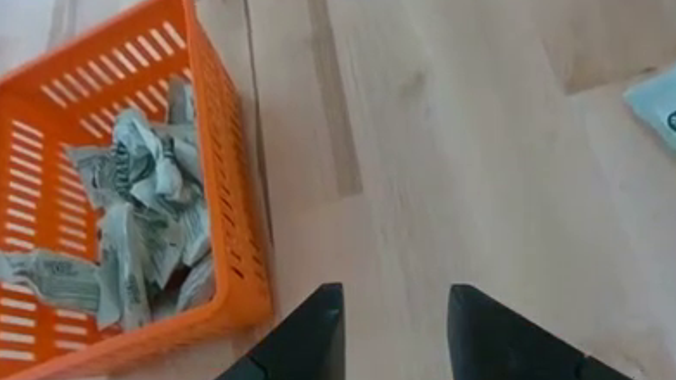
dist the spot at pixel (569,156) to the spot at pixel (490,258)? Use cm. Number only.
4.9
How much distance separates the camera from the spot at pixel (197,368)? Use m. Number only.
0.228
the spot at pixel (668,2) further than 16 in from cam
No
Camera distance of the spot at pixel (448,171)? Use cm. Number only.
22.3
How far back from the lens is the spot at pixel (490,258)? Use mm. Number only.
202
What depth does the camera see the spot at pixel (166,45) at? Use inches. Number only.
10.3
